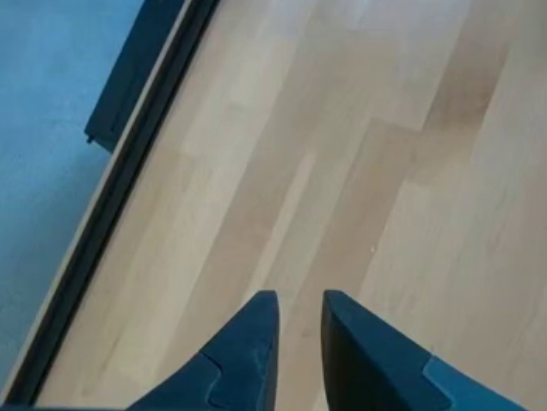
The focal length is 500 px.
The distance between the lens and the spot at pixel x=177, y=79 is 513 millimetres.
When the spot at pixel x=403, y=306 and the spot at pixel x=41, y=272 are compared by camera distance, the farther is the spot at pixel x=41, y=272.
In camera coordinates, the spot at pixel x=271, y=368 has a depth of 76 millimetres.
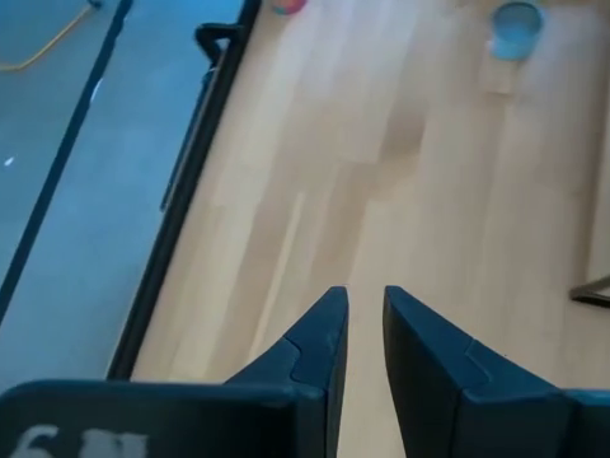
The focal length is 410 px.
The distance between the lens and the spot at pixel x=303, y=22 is 618 millimetres.
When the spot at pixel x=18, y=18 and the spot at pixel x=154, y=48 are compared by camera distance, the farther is the spot at pixel x=18, y=18.
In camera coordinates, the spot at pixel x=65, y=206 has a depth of 1674 millimetres.
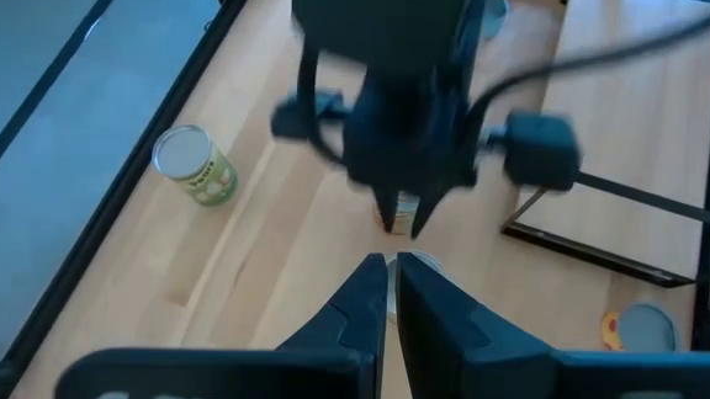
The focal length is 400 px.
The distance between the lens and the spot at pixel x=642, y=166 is 481 millimetres.
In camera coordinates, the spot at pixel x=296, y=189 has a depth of 534 millimetres.
